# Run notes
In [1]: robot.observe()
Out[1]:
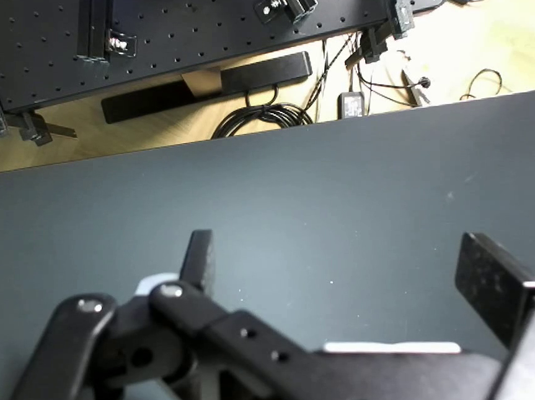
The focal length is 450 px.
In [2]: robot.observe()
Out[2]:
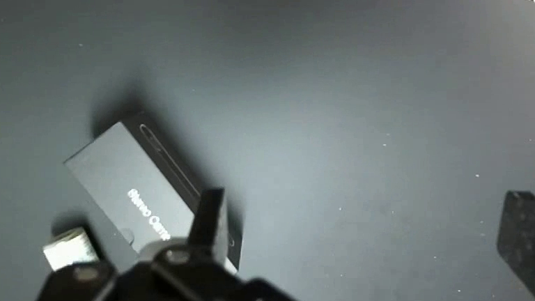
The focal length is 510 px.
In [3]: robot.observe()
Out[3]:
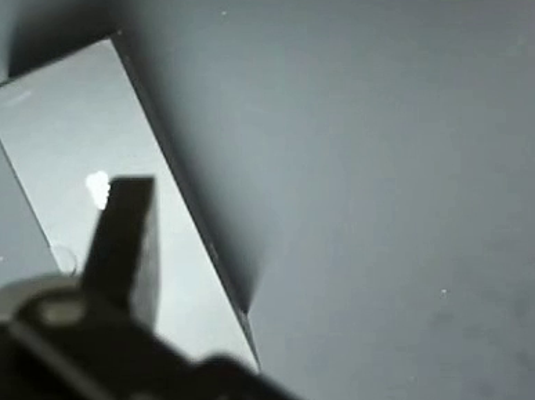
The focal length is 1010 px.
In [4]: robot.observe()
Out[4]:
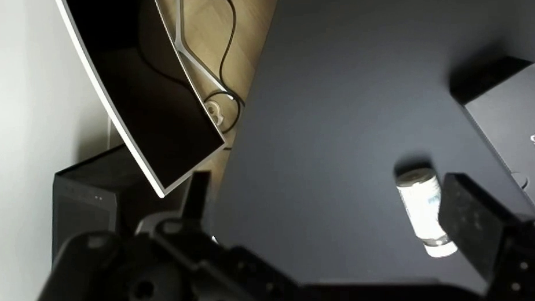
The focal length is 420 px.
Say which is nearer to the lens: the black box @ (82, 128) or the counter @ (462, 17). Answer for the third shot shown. The black box.
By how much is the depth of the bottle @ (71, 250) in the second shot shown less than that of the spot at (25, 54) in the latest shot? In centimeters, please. 47.7 cm.
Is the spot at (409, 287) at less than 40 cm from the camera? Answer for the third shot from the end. Nope.
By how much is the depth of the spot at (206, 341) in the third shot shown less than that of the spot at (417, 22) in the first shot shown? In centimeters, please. 81.4 cm.
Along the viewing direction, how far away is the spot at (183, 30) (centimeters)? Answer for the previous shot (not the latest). Roughly 62.2 cm.
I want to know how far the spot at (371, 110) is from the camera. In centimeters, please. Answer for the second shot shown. Roughly 61.3 cm.
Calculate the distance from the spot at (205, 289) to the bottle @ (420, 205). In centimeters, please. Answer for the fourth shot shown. Roughly 49.1 cm.
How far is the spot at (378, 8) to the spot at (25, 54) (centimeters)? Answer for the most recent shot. Roughly 93.5 cm.
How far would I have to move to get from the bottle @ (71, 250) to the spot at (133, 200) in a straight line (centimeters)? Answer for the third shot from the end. Roughly 12.9 cm.
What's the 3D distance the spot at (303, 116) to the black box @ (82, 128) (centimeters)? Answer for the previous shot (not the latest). Roughly 16.6 cm.
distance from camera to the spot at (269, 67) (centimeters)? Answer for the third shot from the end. Roughly 60.4 cm.
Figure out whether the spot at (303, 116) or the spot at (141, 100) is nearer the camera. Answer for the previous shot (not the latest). The spot at (141, 100).
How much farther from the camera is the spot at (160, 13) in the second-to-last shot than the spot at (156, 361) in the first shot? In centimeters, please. 50.4 cm.
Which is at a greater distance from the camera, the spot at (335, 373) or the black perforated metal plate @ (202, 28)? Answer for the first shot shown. The black perforated metal plate @ (202, 28).
